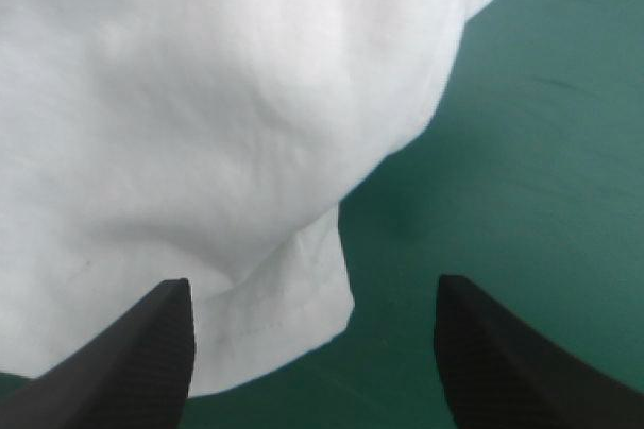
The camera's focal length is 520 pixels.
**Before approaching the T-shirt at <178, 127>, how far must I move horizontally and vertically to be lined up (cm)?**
left by 3.2 / up by 3.9

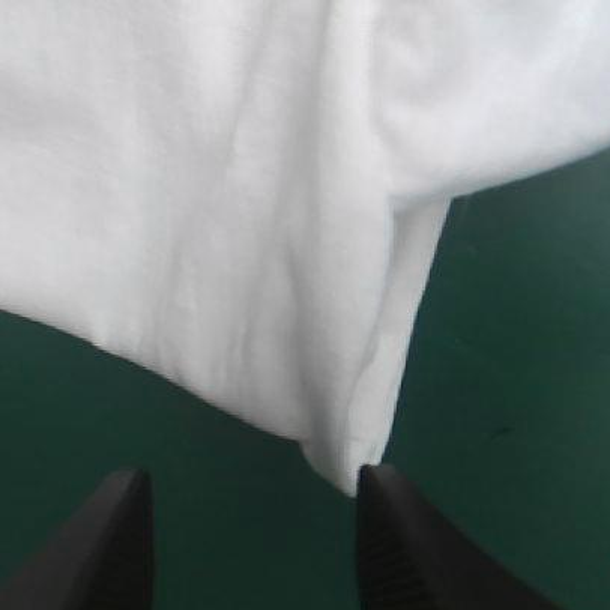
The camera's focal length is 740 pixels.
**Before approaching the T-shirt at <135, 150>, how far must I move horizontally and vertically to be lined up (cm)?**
left by 2.4 / up by 5.2

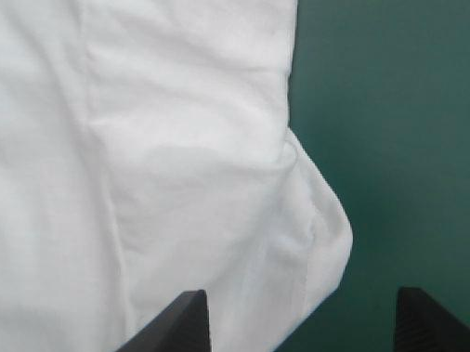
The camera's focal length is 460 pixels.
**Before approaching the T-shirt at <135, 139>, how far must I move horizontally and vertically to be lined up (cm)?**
left by 6.6 / up by 3.0

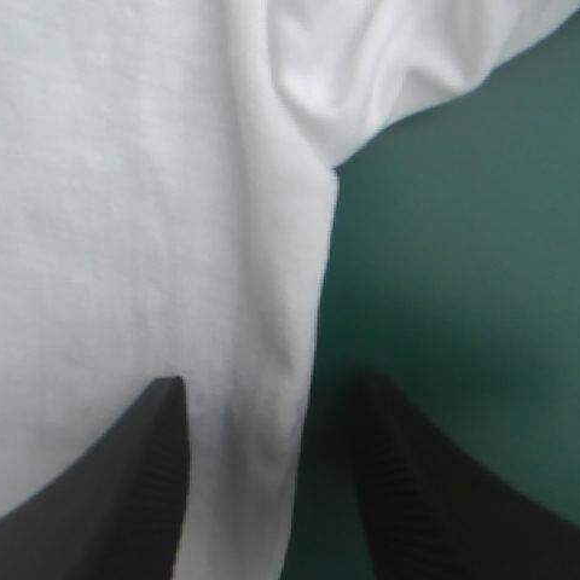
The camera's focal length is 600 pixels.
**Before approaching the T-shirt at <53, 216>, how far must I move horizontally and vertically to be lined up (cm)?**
left by 4.1 / up by 4.0

